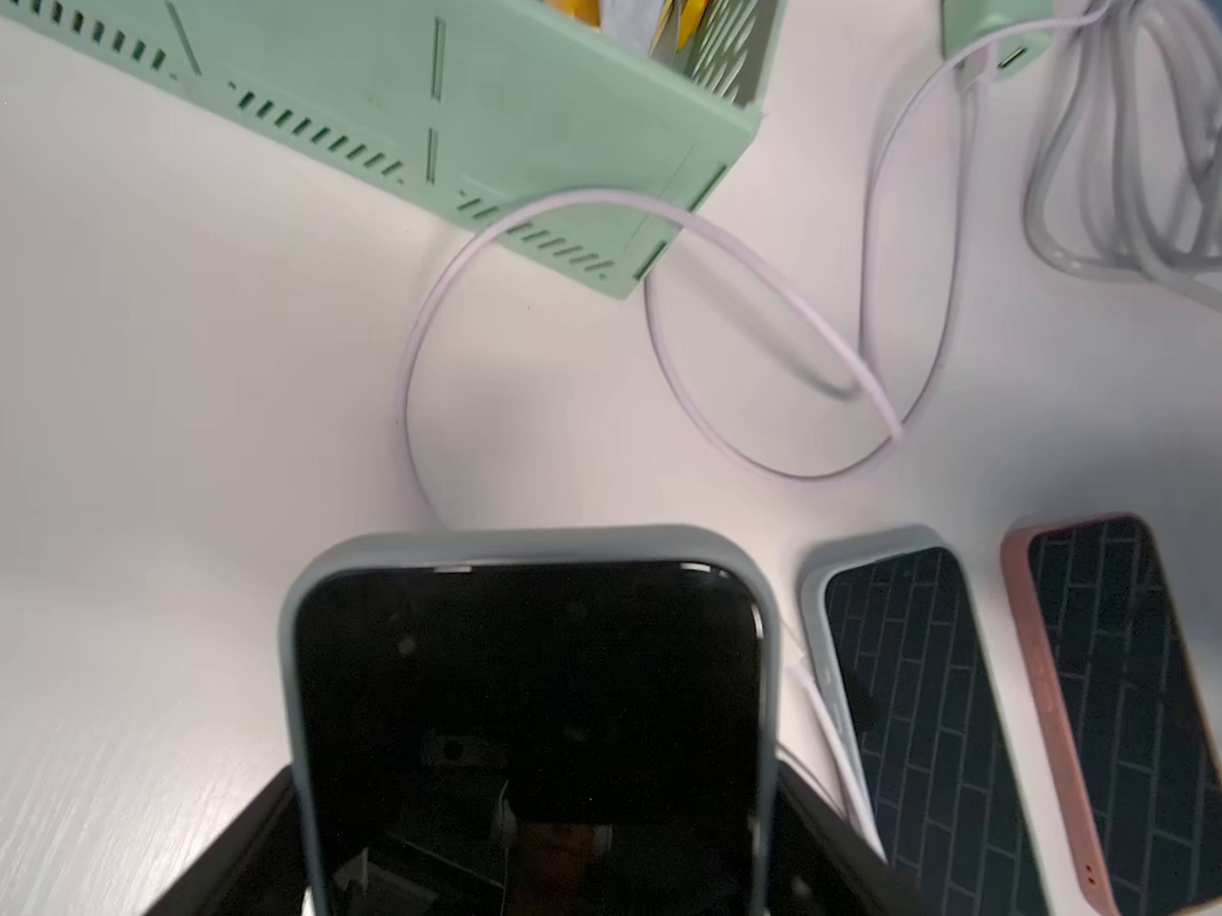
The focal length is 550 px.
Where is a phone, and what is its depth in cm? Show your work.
Pixel: (532, 684)
Endpoints: (290, 722), (774, 722)
Apparent size = 774 - 290 = 484 px
True size: about 6.7 cm
Distance from the camera = focal length * true size / apparent size = 550 * 6.7 / 484 = 7.6 cm
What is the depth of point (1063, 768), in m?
0.23
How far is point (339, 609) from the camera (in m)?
0.07
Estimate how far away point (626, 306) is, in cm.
22.0
